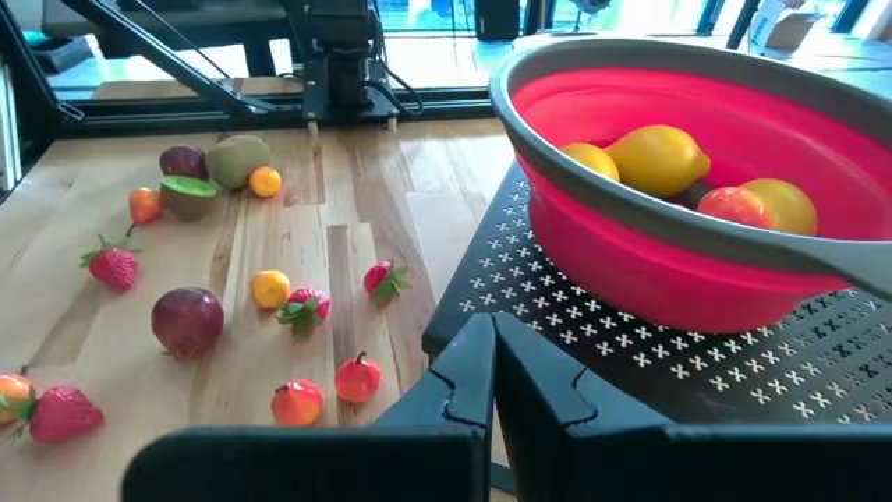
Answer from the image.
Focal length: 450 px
1. Is the small orange fruit at pixel column 271, row 286 small enough across to fit a 5.5 cm opening? (yes/no)
yes
